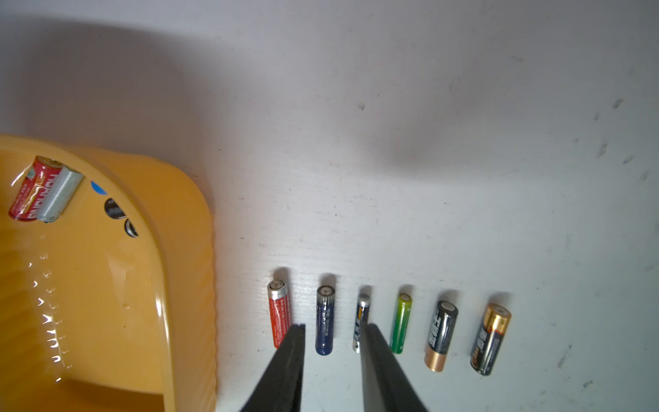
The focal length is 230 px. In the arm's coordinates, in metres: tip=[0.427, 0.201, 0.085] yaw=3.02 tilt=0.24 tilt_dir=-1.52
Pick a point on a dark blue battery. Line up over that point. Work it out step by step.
Dark blue battery: pixel (326, 290)
Spot straight below the gripper: (334, 256)
Offset right in the picture ≈ -0.005 m
Offset up in the picture ≈ -0.022 m
Picture right, in the arm's axes = (cos(yaw), sin(yaw)) = (cos(3.02), sin(3.02)) = (-0.993, 0.121)
Picture up, in the arm's axes = (-sin(yaw), cos(yaw)) = (-0.121, -0.993)
Move = offset right · picture right + offset up · picture up = -0.005 · (-0.993, 0.121) + (-0.022) · (-0.121, -0.993) = (0.008, 0.021) m
Goal = tip + move = (0.427, 0.201) + (0.008, 0.021) = (0.435, 0.222) m
Distance to move = √(0.008² + 0.021²) = 0.022 m
Lined up to begin with (within 0.02 m)? 0.022 ≥ 0.02, so no
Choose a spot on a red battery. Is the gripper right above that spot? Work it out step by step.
Red battery: pixel (278, 290)
Spot straight below the gripper: (334, 256)
Offset right in the picture ≈ -0.039 m
Offset up in the picture ≈ -0.020 m
Picture right, in the arm's axes = (cos(yaw), sin(yaw)) = (cos(3.02), sin(3.02)) = (-0.993, 0.121)
Picture up, in the arm's axes = (-sin(yaw), cos(yaw)) = (-0.121, -0.993)
Move = offset right · picture right + offset up · picture up = -0.039 · (-0.993, 0.121) + (-0.020) · (-0.121, -0.993) = (0.041, 0.015) m
Goal = tip + move = (0.427, 0.201) + (0.041, 0.015) = (0.468, 0.216) m
Distance to move = √(0.041² + 0.015²) = 0.044 m
Lined up (within 0.02 m)? 0.044 ≥ 0.02, so no
